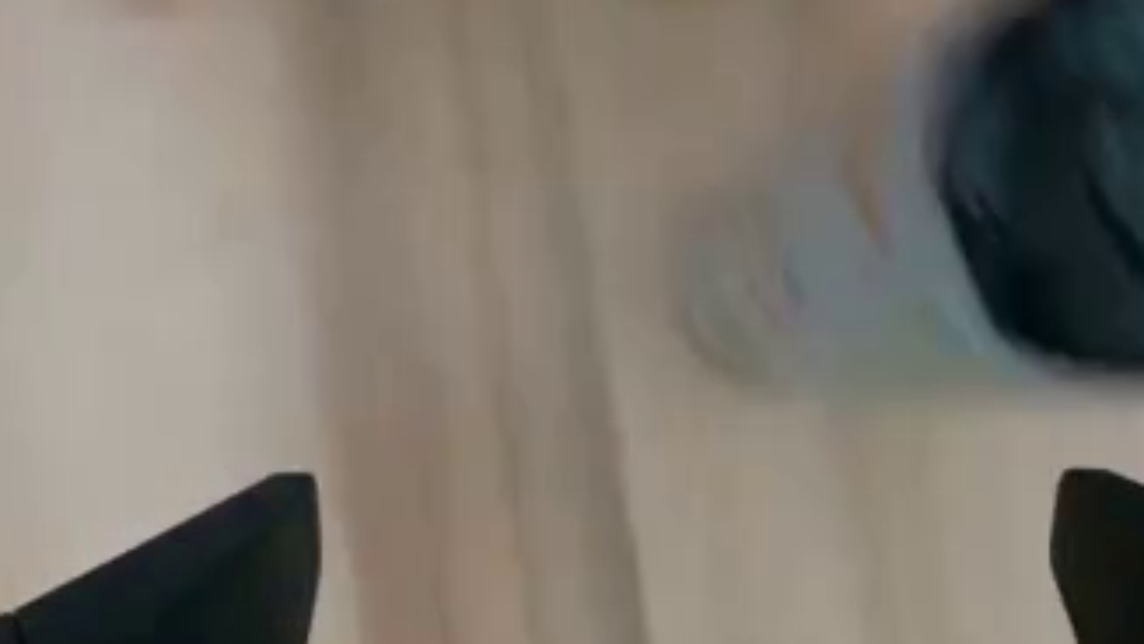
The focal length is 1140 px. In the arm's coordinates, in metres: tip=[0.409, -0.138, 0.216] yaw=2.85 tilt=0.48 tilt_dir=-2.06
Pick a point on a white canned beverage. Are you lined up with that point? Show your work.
White canned beverage: pixel (1072, 218)
Where the gripper would land: (553, 469)
Gap right in the image ≈ 0.048 m
Gap up in the image ≈ 0.032 m
Image right, in the arm's axes = (cos(yaw), sin(yaw)) = (cos(2.85), sin(2.85)) = (-0.958, 0.287)
Image up, in the arm's axes = (-sin(yaw), cos(yaw)) = (-0.287, -0.958)
Move = gap right * image right + gap up * image up = 0.048 * (-0.958, 0.287) + 0.032 * (-0.287, -0.958) = (-0.055, -0.017) m
New position = tip + move = (0.409, -0.138) + (-0.055, -0.017) = (0.354, -0.155) m
Length of the move = sqrt((-0.055)^2 + (-0.017)^2) = 0.058 m
Lined up (within 0.02 m)? 0.058 >= 0.02, so no
